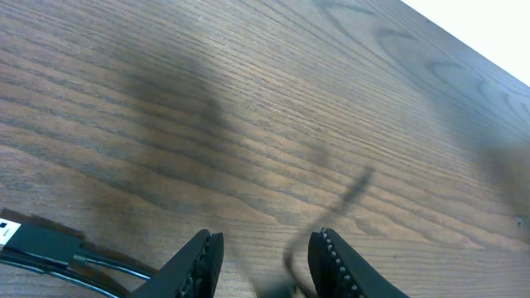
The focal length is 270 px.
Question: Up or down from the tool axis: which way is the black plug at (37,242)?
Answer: Down.

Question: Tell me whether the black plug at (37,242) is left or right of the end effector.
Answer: Left.

